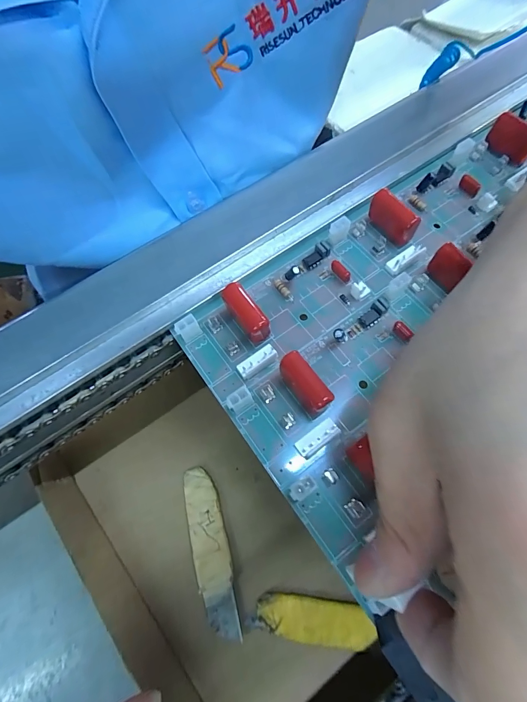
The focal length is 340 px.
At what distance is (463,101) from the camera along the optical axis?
221 mm

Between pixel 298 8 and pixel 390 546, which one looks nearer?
pixel 390 546

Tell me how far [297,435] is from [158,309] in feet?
0.296

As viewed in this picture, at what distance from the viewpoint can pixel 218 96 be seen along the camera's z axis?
178 mm

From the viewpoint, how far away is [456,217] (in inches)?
7.68

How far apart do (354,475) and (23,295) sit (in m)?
1.081

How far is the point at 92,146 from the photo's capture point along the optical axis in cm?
16.3

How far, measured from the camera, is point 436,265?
171 mm

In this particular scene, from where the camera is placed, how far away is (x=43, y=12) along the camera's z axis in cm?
12.6

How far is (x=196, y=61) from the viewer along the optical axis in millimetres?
167

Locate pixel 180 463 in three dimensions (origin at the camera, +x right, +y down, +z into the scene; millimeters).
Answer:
(-59, 80, 242)

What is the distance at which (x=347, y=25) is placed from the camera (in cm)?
16.0

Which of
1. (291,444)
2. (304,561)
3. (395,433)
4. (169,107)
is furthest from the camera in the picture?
(304,561)

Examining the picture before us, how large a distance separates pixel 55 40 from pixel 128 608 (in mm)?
278

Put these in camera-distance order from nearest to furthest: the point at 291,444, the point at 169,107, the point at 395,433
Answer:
the point at 395,433, the point at 291,444, the point at 169,107

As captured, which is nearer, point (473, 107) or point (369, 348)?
point (369, 348)

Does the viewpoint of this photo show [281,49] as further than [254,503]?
No

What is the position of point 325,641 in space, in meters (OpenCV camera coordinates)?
(0.036, 0.167, 0.197)

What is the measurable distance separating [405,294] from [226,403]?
4.13 inches

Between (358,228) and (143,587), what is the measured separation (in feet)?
0.815

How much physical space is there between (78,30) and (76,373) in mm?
136

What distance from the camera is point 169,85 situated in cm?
16.6

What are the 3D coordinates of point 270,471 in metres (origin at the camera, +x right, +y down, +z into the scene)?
(0.003, 0.052, 0.146)
